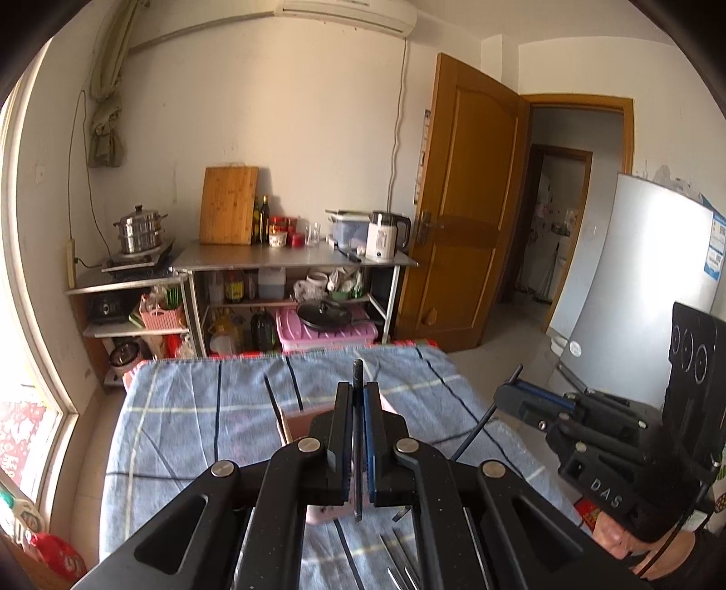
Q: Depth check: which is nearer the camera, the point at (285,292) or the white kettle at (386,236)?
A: The white kettle at (386,236) is nearer the lens.
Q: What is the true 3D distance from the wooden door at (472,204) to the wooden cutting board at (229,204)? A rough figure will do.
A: approx 1.4 m
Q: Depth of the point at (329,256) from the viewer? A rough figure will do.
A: The camera is 1.4 m from the point at (329,256).
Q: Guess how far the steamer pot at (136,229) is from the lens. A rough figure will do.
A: I'd estimate 1.0 m.
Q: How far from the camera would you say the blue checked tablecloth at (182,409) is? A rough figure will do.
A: I'd say 0.4 m.
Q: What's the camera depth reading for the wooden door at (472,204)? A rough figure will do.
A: 1.5 m.
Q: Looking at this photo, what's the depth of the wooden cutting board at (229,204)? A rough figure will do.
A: That's 1.3 m.
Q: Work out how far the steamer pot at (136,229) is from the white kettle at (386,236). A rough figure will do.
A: Just about 1.2 m.
